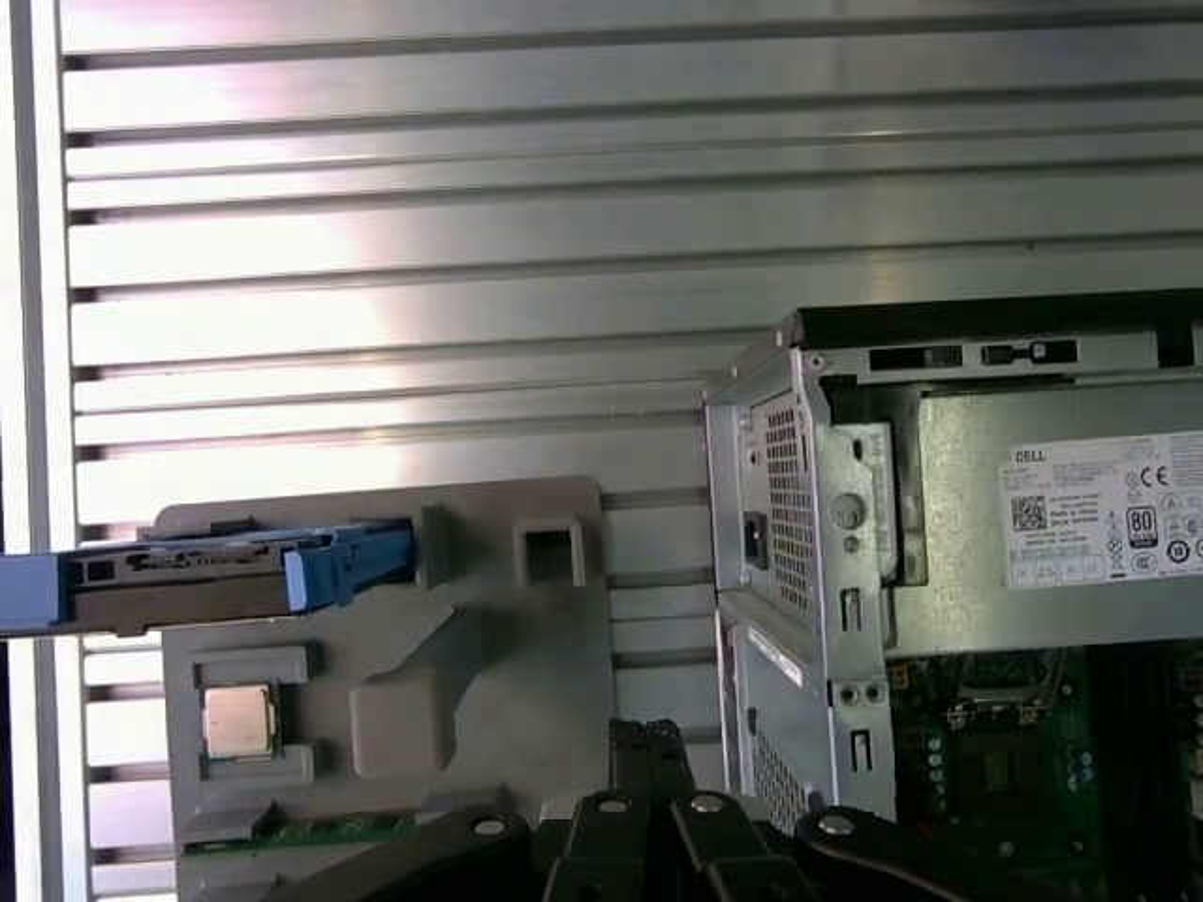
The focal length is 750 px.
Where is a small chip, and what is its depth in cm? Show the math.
Position in the image: (239, 713)
Edges: (237, 686), (241, 755)
Apparent size = √((241 − 237)² + (755 − 686)²) = 69 px
Actual size ≈ 3.2 cm
Depth = focal length × actual size ÷ apparent size = 750 × 3.2 ÷ 69 = 34.8 cm
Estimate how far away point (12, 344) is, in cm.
36.6
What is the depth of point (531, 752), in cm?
36.0
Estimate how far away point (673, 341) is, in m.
0.374
